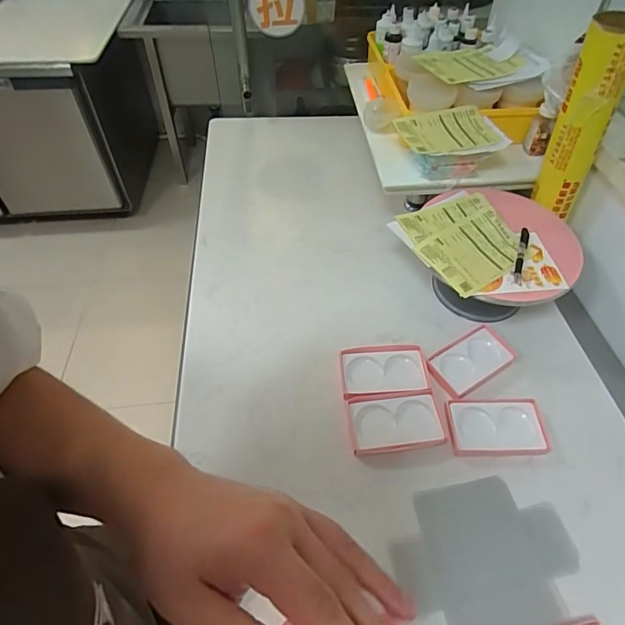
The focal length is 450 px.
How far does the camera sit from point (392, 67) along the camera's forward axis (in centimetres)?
96.2

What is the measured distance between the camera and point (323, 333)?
0.835 meters

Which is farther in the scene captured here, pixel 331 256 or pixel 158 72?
pixel 158 72

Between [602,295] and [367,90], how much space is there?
0.755m

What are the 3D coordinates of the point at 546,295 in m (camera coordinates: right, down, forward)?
(0.374, -0.027, 0.690)

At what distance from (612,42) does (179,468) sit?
0.770m

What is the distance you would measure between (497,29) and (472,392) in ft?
2.946

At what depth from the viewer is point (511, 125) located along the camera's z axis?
0.910 m

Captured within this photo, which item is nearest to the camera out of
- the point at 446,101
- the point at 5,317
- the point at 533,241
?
the point at 5,317

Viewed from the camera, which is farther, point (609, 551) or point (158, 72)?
point (158, 72)

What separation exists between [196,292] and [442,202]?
0.499 m

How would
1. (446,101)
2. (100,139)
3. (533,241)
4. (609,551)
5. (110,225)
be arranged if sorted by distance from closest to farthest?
(609,551), (533,241), (446,101), (100,139), (110,225)

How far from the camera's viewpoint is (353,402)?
72.1 cm

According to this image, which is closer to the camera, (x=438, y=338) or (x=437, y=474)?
(x=437, y=474)

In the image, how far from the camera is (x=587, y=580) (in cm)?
58.2

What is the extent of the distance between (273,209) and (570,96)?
2.072 ft

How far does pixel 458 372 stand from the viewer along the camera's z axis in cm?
75.1

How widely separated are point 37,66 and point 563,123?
5.699 feet

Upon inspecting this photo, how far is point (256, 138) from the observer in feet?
3.933

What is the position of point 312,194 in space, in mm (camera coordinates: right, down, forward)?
(1, -284, 1049)

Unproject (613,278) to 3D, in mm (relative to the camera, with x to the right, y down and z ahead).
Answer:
(575, -65, 813)

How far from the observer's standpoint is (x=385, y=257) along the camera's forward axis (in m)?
0.946

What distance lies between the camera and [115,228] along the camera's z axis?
2.283 m
